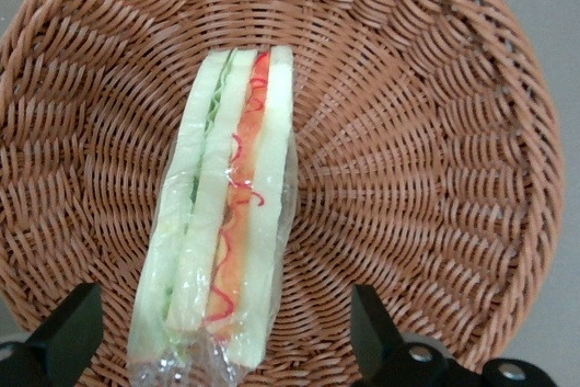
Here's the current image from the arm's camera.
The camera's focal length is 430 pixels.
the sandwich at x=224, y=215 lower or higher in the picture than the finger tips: higher
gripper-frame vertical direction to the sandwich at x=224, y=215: up
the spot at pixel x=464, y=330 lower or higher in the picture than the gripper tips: lower
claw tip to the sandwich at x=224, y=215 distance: 29 mm
